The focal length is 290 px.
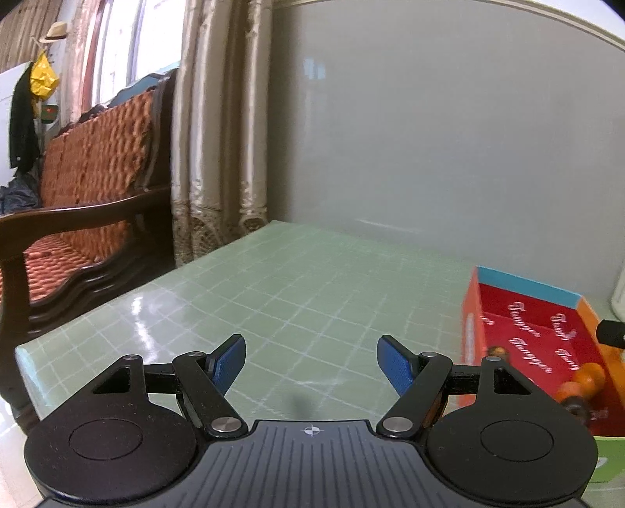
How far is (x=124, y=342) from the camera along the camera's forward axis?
0.748 feet

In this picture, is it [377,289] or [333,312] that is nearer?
[333,312]

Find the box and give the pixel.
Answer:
[473,324]

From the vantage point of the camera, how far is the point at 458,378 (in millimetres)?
86

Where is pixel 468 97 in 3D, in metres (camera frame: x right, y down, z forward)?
(0.278, -0.307, 0.396)

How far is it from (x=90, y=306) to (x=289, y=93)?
25.54 inches

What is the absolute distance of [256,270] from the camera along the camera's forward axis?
0.388m

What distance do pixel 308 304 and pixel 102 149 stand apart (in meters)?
0.891

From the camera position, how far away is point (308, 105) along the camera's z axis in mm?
544

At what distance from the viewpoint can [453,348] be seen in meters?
0.259

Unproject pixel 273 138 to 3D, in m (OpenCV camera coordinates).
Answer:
(-0.087, -0.298, 0.608)

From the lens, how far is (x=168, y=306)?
0.957ft

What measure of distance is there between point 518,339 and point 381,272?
0.214 metres

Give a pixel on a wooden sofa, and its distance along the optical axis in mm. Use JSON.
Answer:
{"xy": [78, 219], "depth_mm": 417}

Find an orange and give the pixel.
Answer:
(586, 381)

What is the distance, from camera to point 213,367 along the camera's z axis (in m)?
0.099

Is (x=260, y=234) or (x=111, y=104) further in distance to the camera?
(x=111, y=104)

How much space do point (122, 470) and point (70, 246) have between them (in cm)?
124.2

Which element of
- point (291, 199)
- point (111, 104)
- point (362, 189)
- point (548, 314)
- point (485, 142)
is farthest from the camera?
point (111, 104)

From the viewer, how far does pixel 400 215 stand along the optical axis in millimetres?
539
